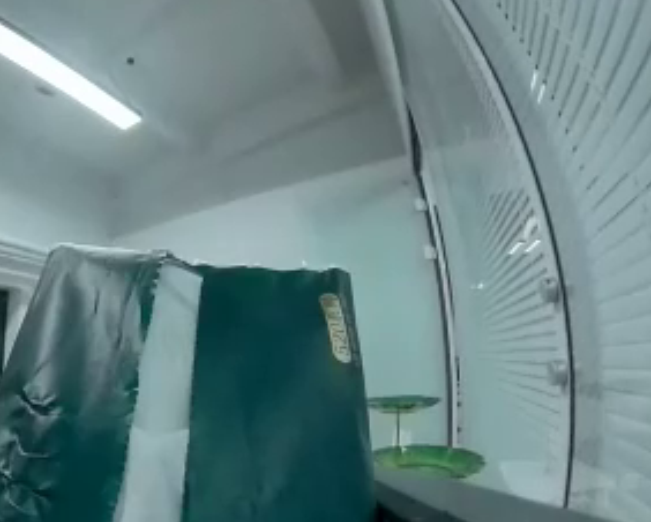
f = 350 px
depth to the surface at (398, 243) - 273cm
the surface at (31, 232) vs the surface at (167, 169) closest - the surface at (31, 232)
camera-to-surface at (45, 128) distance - 258cm
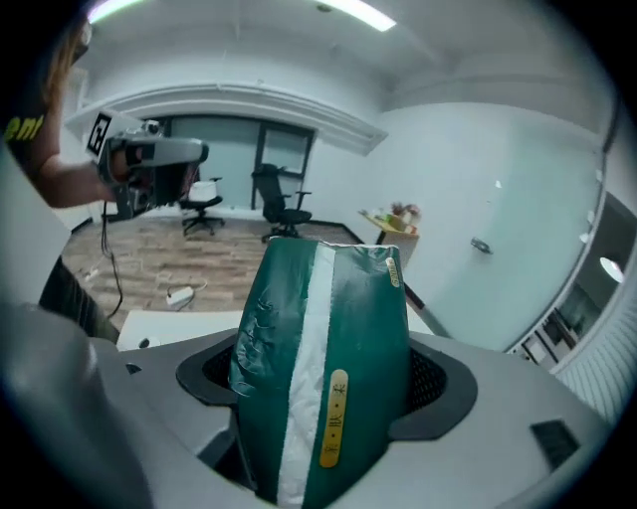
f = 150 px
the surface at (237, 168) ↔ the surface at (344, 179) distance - 218cm
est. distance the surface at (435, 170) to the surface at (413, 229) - 82cm
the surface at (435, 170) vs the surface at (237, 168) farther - the surface at (237, 168)
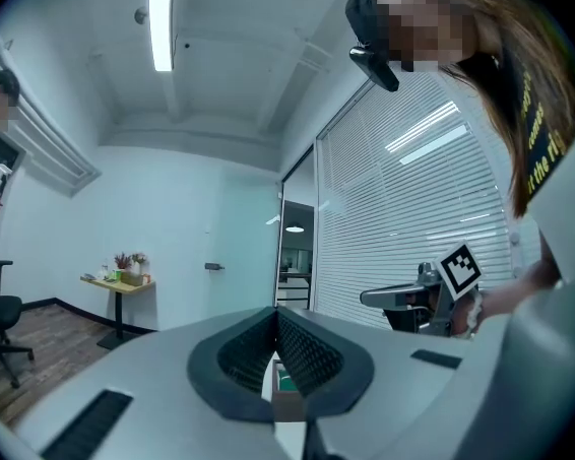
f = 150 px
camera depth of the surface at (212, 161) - 204cm
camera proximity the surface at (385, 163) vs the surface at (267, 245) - the surface at (385, 163)
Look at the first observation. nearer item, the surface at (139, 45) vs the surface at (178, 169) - the surface at (139, 45)
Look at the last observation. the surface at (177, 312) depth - 150cm
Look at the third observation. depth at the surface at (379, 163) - 82cm
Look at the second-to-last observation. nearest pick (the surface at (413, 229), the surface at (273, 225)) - the surface at (413, 229)
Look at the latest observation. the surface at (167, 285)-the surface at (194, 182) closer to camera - the surface at (167, 285)
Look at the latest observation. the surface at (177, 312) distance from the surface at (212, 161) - 215cm
